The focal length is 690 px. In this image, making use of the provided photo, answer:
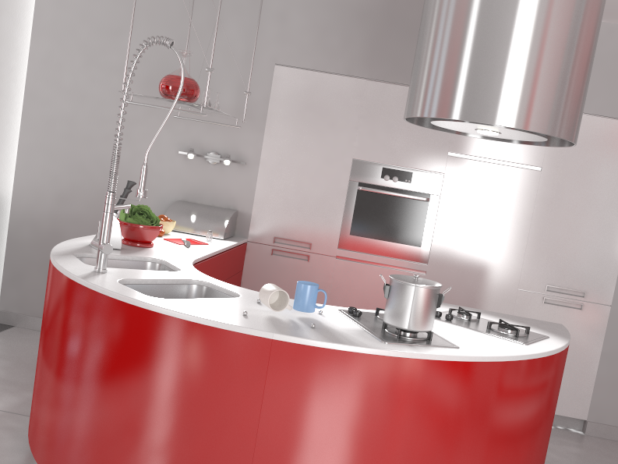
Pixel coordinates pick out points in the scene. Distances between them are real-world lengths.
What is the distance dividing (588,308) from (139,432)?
315 centimetres

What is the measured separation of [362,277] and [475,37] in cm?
244

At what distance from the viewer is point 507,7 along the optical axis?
2.26 metres

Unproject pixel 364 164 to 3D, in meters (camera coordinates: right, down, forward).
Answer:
(0.36, -0.44, 4.49)

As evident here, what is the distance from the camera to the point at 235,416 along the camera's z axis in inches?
87.1

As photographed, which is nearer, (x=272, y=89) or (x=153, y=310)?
(x=153, y=310)

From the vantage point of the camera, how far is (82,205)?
473 cm

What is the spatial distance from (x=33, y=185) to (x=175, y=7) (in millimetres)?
1534

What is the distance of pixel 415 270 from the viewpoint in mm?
4513

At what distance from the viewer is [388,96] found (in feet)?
14.6

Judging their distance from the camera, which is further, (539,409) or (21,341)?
(21,341)

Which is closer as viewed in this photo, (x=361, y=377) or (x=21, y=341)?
(x=361, y=377)

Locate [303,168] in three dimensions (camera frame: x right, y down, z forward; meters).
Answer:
(-0.03, -0.42, 4.54)

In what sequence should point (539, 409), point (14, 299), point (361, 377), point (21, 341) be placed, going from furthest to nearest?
1. point (14, 299)
2. point (21, 341)
3. point (539, 409)
4. point (361, 377)

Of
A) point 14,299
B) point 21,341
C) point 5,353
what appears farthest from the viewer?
point 14,299

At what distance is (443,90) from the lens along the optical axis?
7.78ft

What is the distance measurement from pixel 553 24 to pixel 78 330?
1954mm

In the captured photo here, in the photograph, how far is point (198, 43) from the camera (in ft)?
15.0

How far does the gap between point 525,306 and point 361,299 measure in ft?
3.50

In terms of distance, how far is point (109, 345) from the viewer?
2396 millimetres

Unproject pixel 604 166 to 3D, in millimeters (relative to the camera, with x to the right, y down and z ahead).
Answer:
(1866, -414, 4310)

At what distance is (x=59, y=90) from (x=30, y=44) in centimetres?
51

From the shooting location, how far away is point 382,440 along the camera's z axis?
7.31 feet
